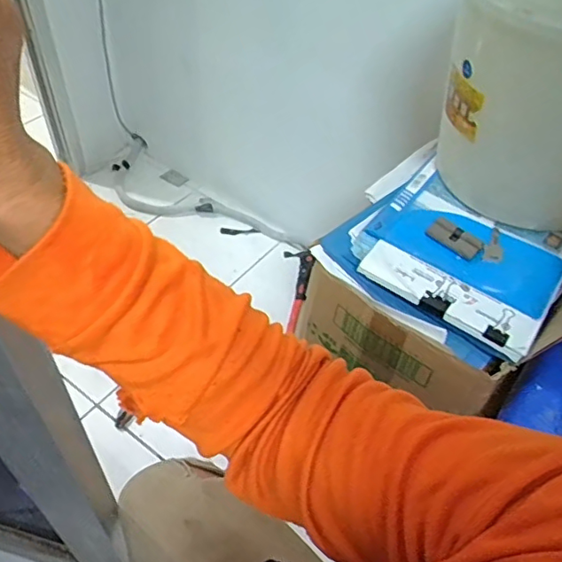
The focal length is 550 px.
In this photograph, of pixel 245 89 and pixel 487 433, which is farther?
pixel 245 89

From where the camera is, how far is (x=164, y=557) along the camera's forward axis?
0.599 metres

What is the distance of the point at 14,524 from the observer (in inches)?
32.95

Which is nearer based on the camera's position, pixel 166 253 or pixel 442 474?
pixel 442 474

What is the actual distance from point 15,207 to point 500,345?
52.7 centimetres

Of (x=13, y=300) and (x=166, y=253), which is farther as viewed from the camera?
(x=166, y=253)

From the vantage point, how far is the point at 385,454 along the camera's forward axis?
0.996 feet

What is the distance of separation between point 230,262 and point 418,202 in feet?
2.304

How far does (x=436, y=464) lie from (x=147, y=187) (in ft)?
4.352

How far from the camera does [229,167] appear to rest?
1502 mm

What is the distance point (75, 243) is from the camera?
0.265 metres

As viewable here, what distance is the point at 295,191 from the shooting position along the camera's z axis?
1438 millimetres

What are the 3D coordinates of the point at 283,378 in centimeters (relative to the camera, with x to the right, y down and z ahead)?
(0.1, 6.1, 35.0)

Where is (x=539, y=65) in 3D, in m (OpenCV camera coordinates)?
(0.258, -0.216, 0.555)

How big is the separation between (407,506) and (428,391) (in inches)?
16.07

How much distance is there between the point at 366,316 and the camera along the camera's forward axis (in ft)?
2.214

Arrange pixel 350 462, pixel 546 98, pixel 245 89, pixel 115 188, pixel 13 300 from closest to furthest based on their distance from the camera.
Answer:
pixel 13 300 → pixel 350 462 → pixel 546 98 → pixel 245 89 → pixel 115 188

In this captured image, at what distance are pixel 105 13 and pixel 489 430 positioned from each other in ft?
4.414

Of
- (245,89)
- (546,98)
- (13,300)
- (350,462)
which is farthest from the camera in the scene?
(245,89)

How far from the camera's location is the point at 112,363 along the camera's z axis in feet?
1.039

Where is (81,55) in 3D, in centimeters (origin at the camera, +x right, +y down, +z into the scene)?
(-47.7, -53.9, 132.4)

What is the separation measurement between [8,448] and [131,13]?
1.135 m

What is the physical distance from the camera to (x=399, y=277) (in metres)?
0.664
